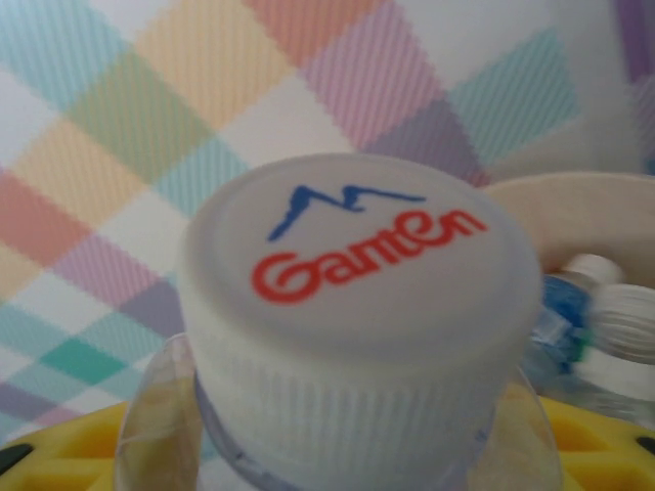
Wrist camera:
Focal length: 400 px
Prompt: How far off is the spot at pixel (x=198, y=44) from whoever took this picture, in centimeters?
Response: 29.7 centimeters

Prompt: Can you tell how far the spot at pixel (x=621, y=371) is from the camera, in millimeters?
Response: 190 millimeters

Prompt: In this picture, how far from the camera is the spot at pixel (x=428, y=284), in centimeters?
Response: 5.7 centimeters

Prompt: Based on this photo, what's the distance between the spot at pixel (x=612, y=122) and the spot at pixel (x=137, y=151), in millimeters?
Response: 419 millimeters

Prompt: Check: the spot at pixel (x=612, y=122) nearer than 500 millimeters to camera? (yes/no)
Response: yes

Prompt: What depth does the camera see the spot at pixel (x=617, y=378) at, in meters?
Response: 0.188 meters

